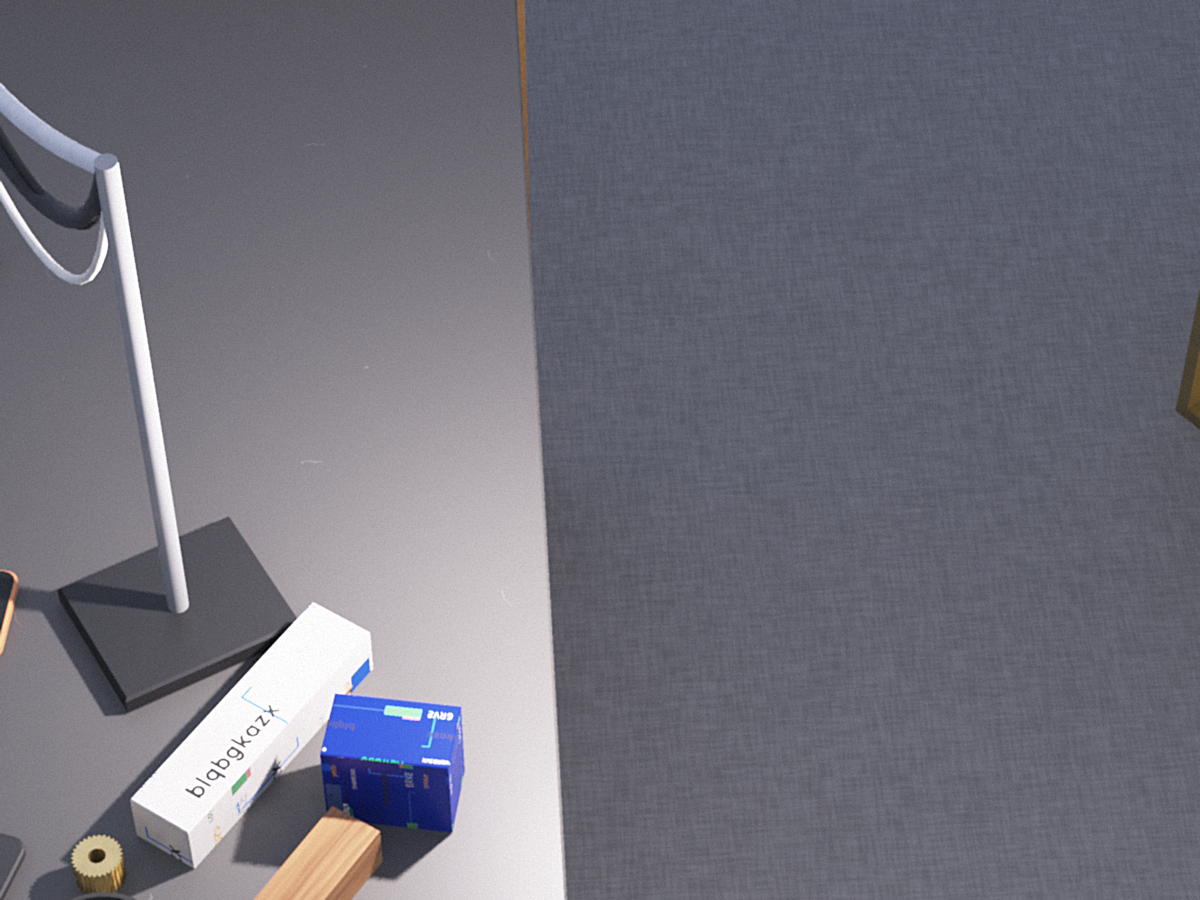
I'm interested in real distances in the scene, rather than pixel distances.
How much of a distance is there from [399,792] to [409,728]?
4.1 cm

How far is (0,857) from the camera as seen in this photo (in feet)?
6.294

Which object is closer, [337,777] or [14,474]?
[337,777]

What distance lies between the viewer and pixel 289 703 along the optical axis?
1.958 m

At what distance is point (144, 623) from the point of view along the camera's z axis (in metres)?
2.033

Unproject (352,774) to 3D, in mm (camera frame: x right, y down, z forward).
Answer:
(-152, 200, 1907)

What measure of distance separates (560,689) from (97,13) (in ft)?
2.852

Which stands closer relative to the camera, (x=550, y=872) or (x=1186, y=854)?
(x=550, y=872)

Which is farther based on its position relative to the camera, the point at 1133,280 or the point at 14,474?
the point at 1133,280

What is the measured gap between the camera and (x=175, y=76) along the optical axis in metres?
2.415

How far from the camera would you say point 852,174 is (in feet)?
11.443

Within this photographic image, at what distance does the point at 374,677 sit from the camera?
202.2 centimetres

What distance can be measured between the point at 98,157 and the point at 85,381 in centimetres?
47.1

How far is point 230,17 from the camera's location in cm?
246.2

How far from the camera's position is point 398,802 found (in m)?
1.922

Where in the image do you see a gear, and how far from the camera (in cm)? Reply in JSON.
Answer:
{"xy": [98, 865], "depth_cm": 189.7}

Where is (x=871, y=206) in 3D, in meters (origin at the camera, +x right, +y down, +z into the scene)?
(0.302, -0.271, 3.453)

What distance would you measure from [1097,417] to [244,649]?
144.2 cm
